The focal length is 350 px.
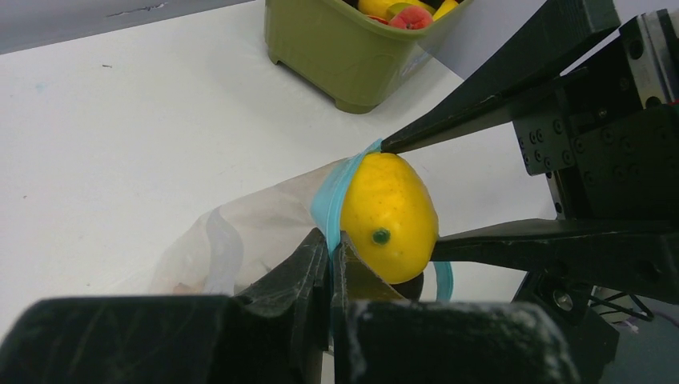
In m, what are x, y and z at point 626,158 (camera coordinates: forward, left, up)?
(0.130, -0.107, 0.014)

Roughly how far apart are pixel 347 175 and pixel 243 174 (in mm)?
324

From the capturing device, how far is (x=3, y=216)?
1.129 feet

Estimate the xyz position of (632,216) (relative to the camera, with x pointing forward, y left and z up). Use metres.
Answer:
(0.134, -0.113, -0.008)

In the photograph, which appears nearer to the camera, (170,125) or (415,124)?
(415,124)

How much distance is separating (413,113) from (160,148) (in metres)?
0.422

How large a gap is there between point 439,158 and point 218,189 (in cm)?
35.7

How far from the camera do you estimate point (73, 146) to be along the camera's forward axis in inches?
16.04

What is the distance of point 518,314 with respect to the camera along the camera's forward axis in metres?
0.034

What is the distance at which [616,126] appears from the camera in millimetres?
131

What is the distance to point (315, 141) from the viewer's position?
1.731 ft

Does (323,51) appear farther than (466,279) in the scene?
Yes

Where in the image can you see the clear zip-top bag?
(239, 232)

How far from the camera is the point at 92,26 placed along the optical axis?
530 millimetres

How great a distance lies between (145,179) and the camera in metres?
0.411

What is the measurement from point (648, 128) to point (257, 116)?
47.6 cm

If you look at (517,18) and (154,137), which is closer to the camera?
(154,137)

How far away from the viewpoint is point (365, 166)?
0.167 metres
